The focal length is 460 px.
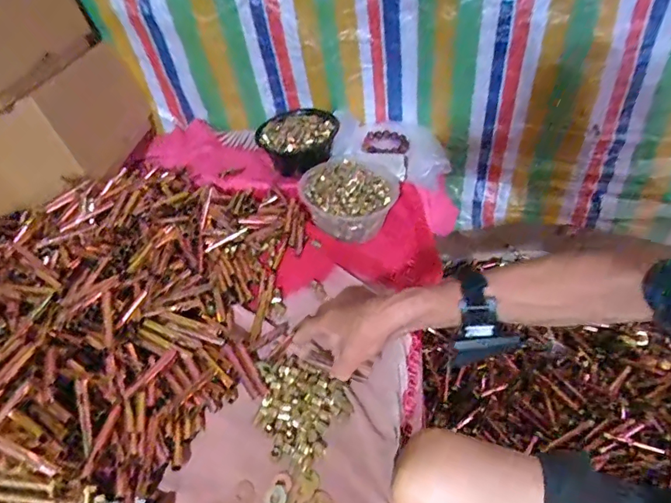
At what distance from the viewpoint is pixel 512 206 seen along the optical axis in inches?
43.28

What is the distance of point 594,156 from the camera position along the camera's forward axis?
39.04 inches

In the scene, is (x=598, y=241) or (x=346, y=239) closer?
(x=346, y=239)

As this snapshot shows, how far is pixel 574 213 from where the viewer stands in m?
1.035

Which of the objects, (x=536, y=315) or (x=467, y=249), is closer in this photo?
(x=536, y=315)

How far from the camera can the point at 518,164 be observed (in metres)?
1.005

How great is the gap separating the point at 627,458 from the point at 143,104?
1.168m

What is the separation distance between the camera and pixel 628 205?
100.3 cm

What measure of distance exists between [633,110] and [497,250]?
17.40 inches

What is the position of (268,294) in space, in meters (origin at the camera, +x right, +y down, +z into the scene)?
(-0.100, 0.065, 0.693)

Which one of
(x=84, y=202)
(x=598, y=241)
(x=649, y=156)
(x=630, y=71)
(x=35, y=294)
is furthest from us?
(x=598, y=241)

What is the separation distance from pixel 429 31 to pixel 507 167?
358mm

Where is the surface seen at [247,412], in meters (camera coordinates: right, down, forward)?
(-0.106, 0.196, 0.561)

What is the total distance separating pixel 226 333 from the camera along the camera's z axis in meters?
0.640

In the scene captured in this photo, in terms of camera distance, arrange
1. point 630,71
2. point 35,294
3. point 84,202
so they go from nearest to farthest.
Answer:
point 35,294, point 84,202, point 630,71

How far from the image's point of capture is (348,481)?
1.595 feet

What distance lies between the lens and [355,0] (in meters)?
0.819

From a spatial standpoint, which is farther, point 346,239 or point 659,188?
point 659,188

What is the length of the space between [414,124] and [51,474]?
830mm

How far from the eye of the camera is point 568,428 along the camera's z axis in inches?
32.62

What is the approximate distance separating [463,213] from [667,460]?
61.1 cm

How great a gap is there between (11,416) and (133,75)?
73.8 cm

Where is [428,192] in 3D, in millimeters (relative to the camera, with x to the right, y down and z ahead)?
(200, -128, 999)
